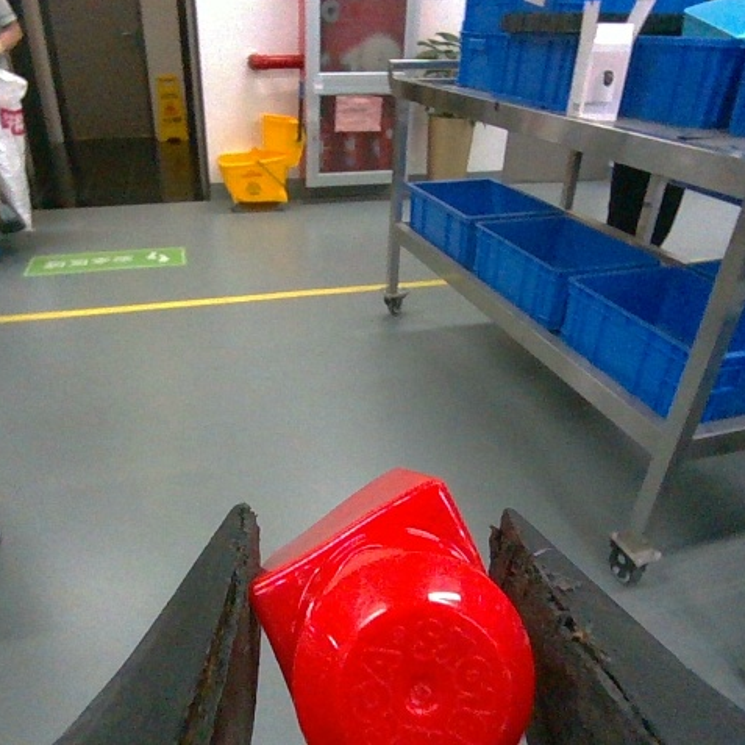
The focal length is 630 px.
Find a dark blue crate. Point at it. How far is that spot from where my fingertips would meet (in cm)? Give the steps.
Where the fingertips would meet: pixel (375, 528), depth ≈ 10.1 cm
Dark blue crate: pixel (680, 77), depth ≈ 136.9 cm
Ahead = object depth - fingertip depth = 136.9 - 10.1 = 126.8 cm
Right of the fingertips ≈ 78.4 cm
Down from the fingertips ≈ -70.4 cm
Distance = √(ahead² + right² + down²) = √(126.8² + 78.4² + (-70.4)²) = 164.9 cm
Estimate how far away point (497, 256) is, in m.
1.791
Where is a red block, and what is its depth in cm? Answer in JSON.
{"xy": [402, 650], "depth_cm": 6.8}
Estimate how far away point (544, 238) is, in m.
1.995
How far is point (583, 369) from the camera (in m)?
1.438
